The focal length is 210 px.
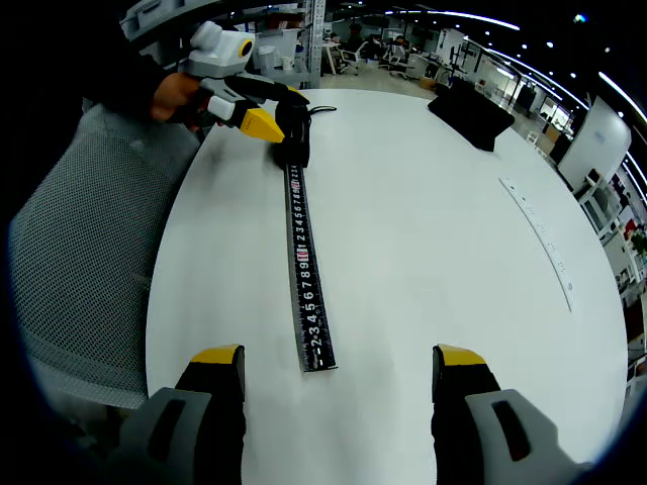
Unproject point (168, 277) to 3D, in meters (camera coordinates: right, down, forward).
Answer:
(-0.176, 0.032, 0.182)

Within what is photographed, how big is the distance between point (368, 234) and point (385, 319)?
90 mm

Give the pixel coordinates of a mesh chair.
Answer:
(91, 253)

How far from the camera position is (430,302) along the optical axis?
0.605 feet

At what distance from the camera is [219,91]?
0.528 ft

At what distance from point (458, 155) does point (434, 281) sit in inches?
12.00

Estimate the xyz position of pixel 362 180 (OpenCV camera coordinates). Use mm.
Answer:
(41, -89, 271)

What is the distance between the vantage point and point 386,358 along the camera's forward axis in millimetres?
157

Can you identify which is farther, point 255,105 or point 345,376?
point 255,105

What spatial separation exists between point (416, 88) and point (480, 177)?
452.6 cm

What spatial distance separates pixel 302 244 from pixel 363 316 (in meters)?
0.09

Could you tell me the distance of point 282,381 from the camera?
0.468 feet

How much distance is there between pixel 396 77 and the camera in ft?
12.13

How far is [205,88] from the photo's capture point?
15.5 centimetres

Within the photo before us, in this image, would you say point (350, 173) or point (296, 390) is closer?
point (296, 390)

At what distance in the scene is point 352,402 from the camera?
0.14 m

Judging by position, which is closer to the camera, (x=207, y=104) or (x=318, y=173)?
(x=207, y=104)

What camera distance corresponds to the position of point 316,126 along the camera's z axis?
0.35m
